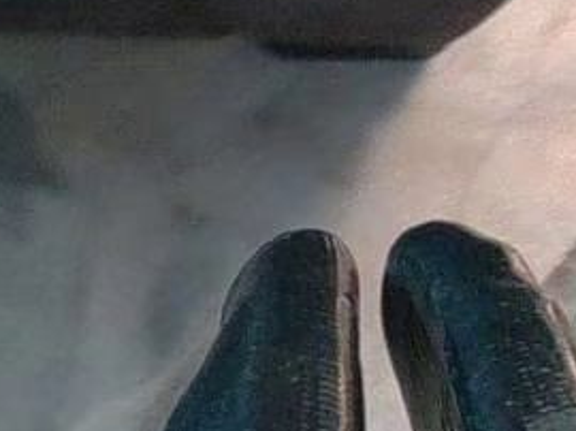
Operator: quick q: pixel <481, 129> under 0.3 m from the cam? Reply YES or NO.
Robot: NO.
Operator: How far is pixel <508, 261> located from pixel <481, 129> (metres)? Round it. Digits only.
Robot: 0.60
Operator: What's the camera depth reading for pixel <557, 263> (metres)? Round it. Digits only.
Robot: 0.64
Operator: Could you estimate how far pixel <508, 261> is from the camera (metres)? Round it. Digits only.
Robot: 0.08
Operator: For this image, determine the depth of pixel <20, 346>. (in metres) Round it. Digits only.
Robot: 0.70
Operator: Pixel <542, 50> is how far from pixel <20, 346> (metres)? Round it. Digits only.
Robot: 0.47
